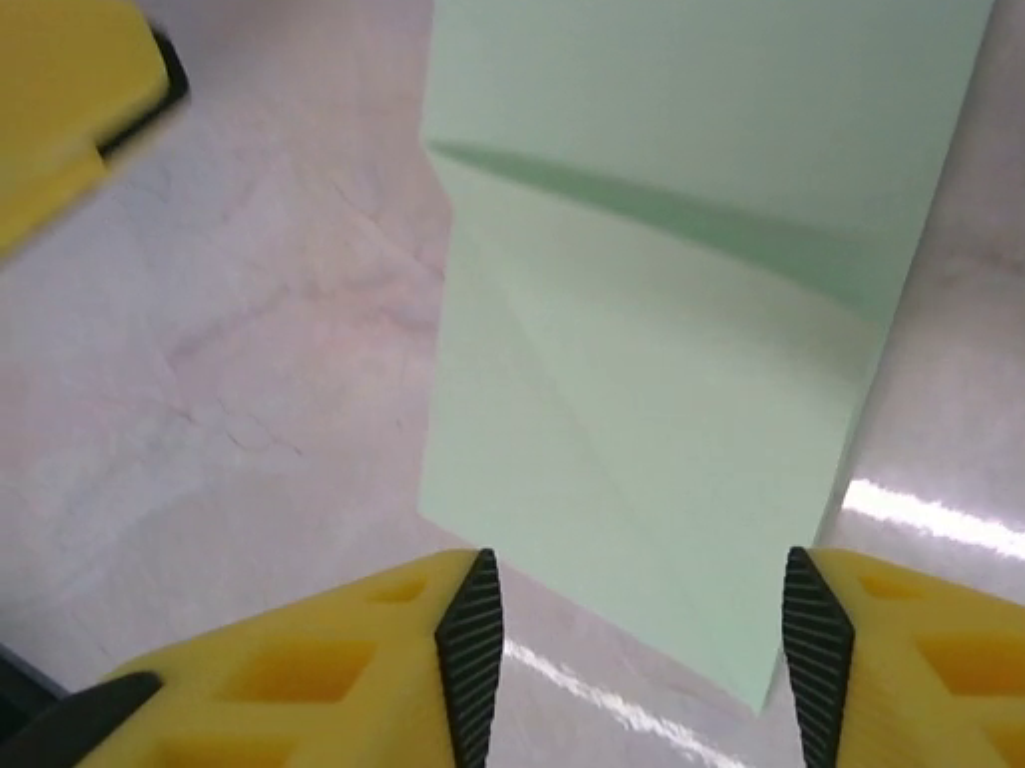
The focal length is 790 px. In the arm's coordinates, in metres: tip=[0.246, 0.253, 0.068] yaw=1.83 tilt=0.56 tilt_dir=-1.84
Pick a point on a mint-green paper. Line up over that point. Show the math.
Mint-green paper: at (710, 18)
Spot straight below the gripper: (792, 428)
Gap right in the picture: about -0.016 m
Gap up in the picture: about 0.073 m
Picture right, in the arm's axes = (cos(yaw), sin(yaw)) = (cos(1.83), sin(1.83)) = (-0.256, 0.967)
Picture up, in the arm's axes = (-sin(yaw), cos(yaw)) = (-0.967, -0.256)
Move = gap right * picture right + gap up * picture up = -0.016 * (-0.256, 0.967) + 0.073 * (-0.967, -0.256) = (-0.066, -0.034) m
New position = tip + move = (0.246, 0.253) + (-0.066, -0.034) = (0.180, 0.219) m
Distance to move = sqrt((-0.066)^2 + (-0.034)^2) = 0.074 m
Lined up already (within 0.02 m)? 0.074 >= 0.02, so no
